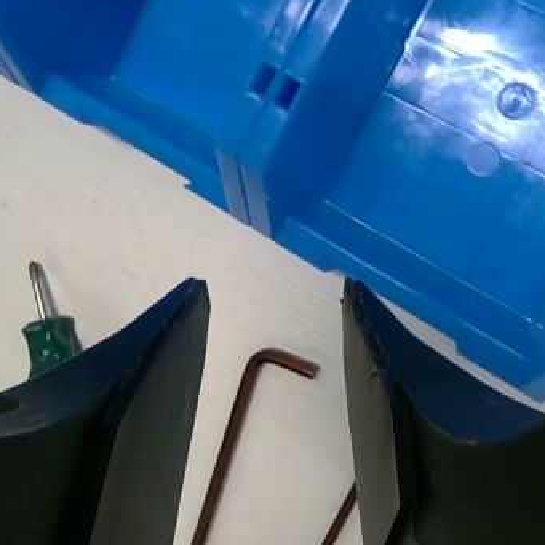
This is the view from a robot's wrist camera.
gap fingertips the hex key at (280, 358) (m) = 0.214
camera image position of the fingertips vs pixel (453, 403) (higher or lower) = higher
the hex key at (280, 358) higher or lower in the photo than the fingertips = lower
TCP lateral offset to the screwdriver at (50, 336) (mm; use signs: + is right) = -148
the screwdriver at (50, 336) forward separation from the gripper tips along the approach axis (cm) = 10.6
